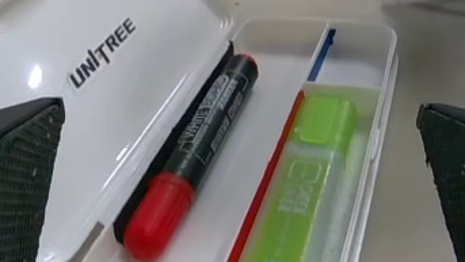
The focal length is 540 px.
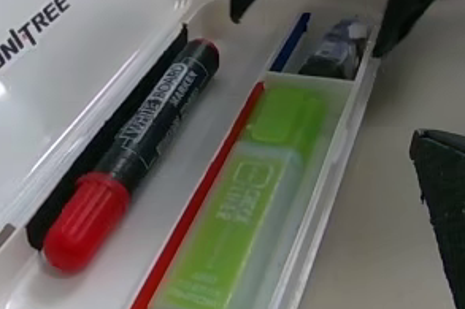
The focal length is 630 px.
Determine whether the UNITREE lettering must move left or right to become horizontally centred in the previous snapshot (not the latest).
right
